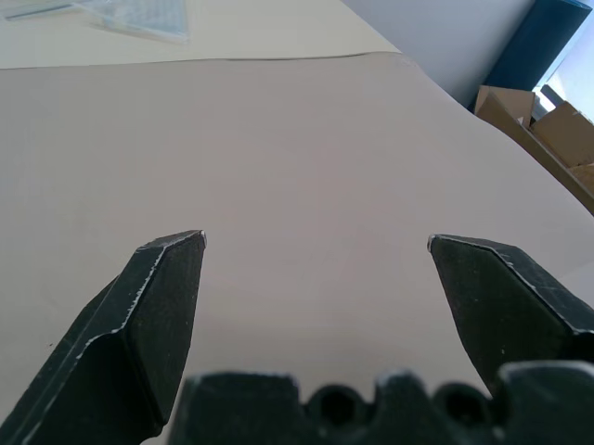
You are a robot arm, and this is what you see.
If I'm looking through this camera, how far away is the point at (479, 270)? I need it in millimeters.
roughly 79 mm

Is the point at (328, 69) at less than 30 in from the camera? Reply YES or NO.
YES

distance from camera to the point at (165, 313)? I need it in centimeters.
roughly 7.1 cm

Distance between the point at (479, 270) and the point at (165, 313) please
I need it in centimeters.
roughly 6.6 cm

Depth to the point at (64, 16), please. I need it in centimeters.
roughly 32.6 cm

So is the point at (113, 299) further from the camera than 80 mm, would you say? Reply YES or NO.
NO

